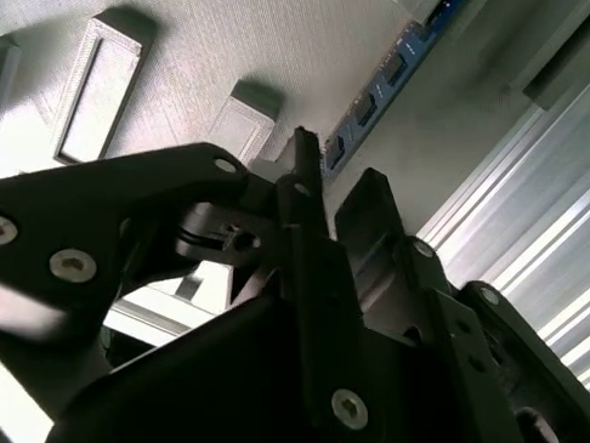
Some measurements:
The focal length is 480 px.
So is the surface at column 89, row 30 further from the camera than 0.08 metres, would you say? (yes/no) yes
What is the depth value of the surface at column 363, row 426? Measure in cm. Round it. 7 centimetres
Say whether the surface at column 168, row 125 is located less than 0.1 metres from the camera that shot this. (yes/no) no
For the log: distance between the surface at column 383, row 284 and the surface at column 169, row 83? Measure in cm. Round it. 10 centimetres
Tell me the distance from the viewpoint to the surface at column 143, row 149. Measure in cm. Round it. 18 centimetres
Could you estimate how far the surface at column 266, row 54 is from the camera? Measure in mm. 157 millimetres
